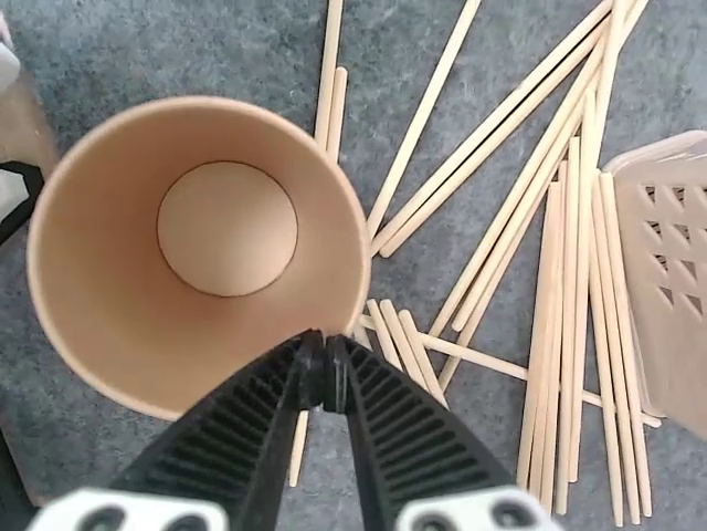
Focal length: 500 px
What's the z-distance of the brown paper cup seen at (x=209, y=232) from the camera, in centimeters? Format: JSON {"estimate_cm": 20.0}
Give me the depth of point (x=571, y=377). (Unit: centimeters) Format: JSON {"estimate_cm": 25.2}
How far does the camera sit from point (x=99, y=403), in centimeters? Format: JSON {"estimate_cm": 22.4}
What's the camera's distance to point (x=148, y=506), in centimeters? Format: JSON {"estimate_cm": 7.4}
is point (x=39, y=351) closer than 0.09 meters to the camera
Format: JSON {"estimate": false}
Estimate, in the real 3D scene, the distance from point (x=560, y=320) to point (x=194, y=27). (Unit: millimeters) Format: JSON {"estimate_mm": 211}
